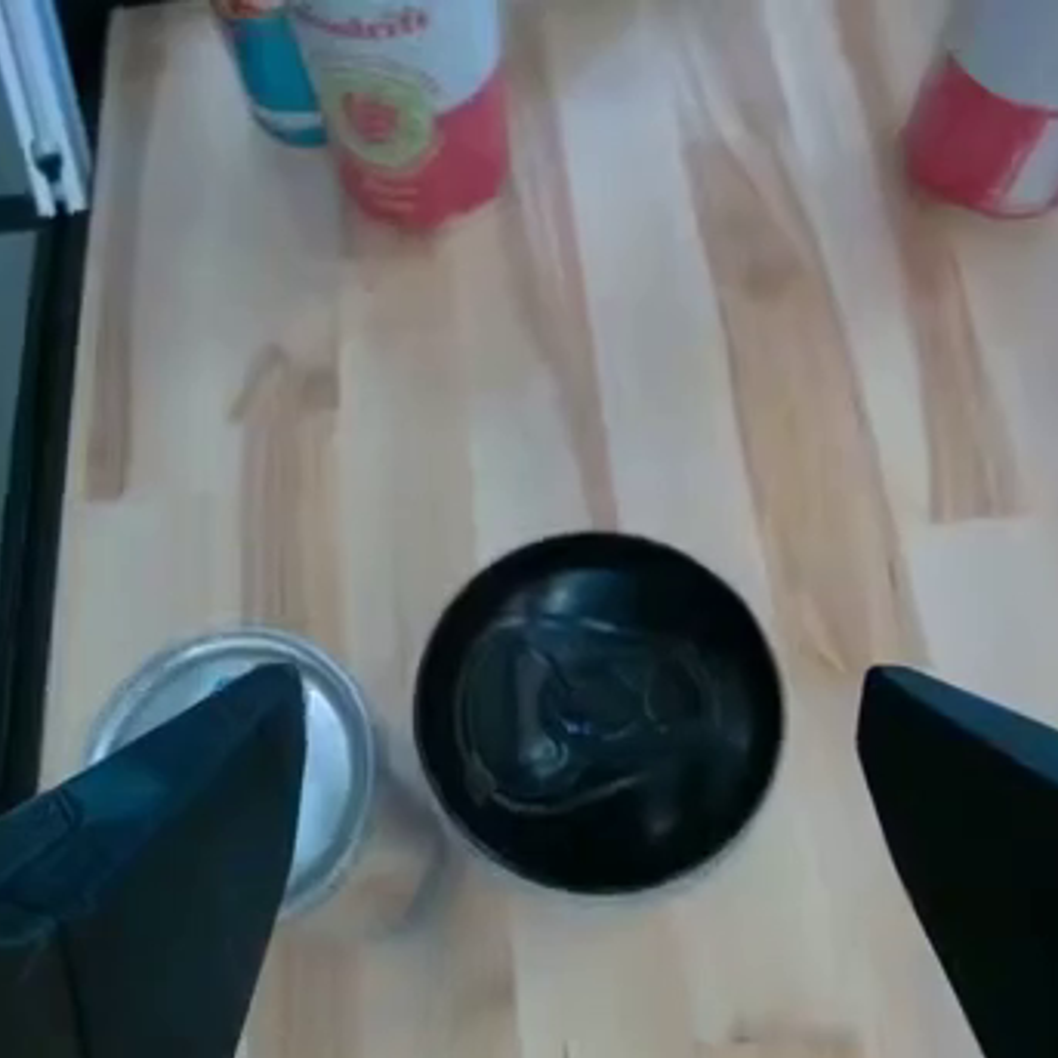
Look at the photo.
How broad is the upright dark-topped can located at column 596, row 717? Use centimetres. Tell me briefly.
Answer:
I'd put it at 5.4 cm.
What's the as-the-crow-flies distance from the silver-topped can located at column 337, row 772 to the upright dark-topped can located at column 596, row 717? Use centimetres. Tell me briefly.
Answer:
Around 5.0 cm, point to point.
Tell me which of the silver-topped can located at column 337, row 772 and the upright dark-topped can located at column 596, row 717 is more distant from the lens. Tell me briefly.
Answer:
The silver-topped can is further.
